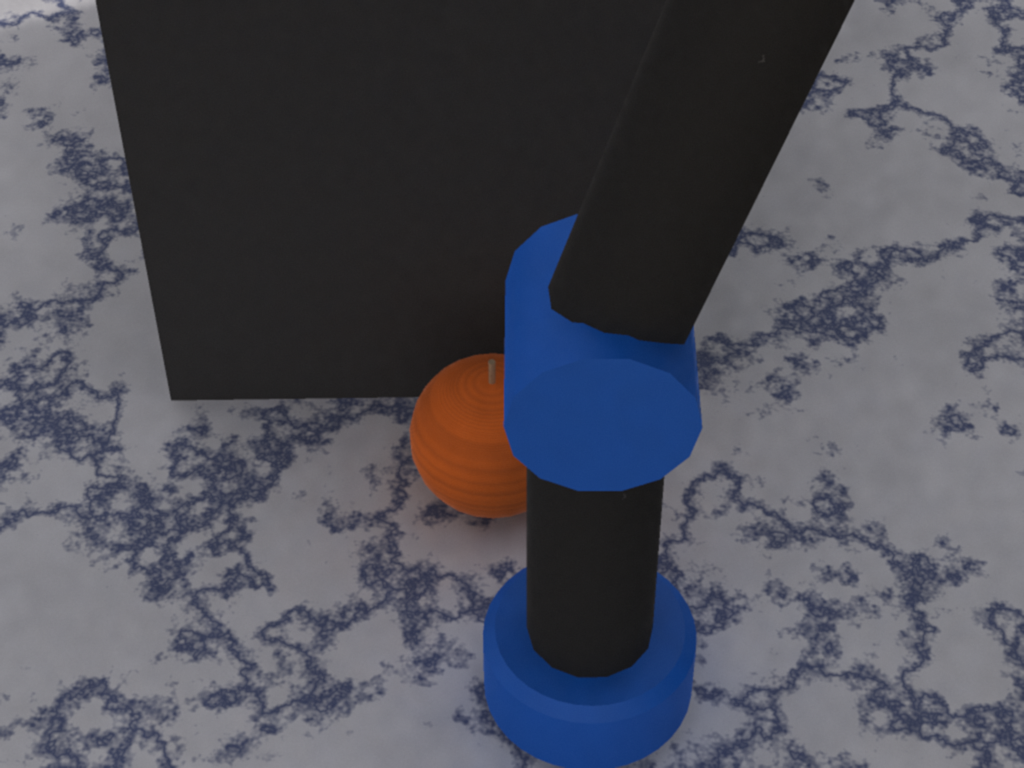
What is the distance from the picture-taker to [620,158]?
49.4 cm

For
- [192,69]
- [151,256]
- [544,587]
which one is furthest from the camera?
[151,256]

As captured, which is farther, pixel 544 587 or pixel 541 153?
pixel 541 153

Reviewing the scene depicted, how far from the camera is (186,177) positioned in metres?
0.687

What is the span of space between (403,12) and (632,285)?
0.174 m

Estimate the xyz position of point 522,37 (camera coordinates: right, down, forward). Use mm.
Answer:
(3, -115, 646)

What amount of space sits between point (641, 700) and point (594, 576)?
2.22 inches

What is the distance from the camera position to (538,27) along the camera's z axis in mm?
644

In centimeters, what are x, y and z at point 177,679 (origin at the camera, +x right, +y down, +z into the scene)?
(-11.6, 10.2, 67.5)

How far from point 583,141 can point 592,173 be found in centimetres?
1.5

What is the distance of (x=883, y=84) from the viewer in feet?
2.978

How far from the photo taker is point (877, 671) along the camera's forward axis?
676mm

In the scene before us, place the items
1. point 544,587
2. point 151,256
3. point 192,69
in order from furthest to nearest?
1. point 151,256
2. point 192,69
3. point 544,587

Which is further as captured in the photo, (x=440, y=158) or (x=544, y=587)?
(x=440, y=158)

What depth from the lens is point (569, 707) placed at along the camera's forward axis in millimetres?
625

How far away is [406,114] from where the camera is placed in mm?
669

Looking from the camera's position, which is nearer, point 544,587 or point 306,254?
point 544,587

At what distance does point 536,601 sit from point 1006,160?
0.368 meters

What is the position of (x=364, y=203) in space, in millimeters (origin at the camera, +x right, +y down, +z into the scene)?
(-53, -64, 697)

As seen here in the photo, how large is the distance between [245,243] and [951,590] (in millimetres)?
284

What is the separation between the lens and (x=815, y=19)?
450 millimetres

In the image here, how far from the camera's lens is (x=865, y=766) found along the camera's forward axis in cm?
64.9

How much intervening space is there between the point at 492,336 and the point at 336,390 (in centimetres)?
6.8
